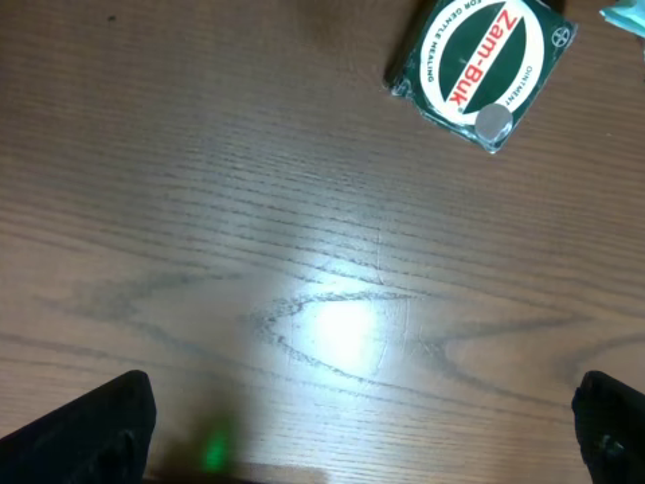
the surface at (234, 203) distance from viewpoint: 248 millimeters
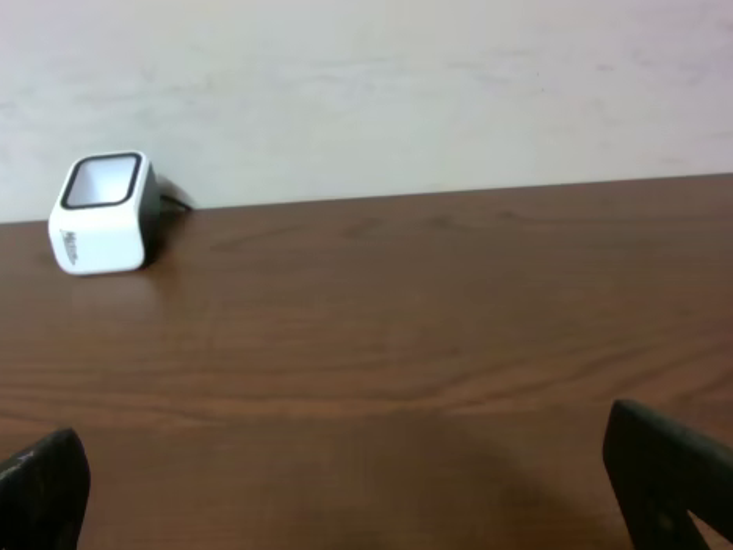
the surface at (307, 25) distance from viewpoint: 504 millimeters
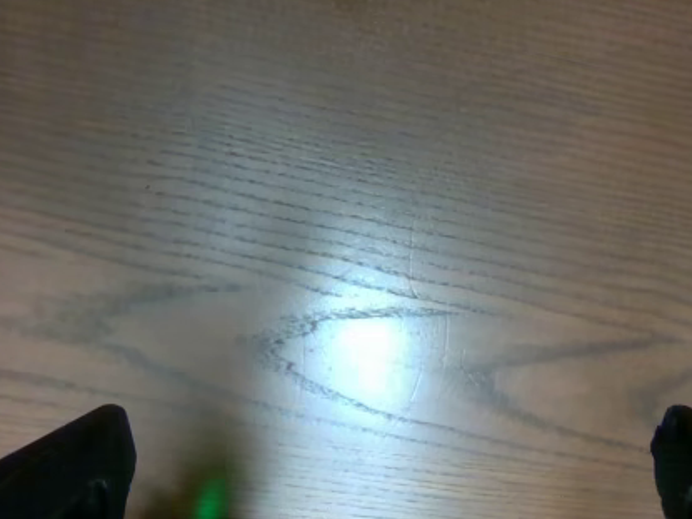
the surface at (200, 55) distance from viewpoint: 219 millimeters
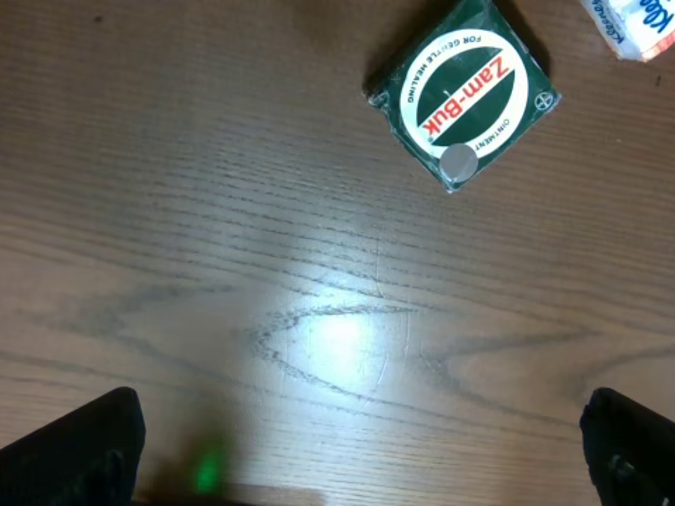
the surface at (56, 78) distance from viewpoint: 218 millimeters
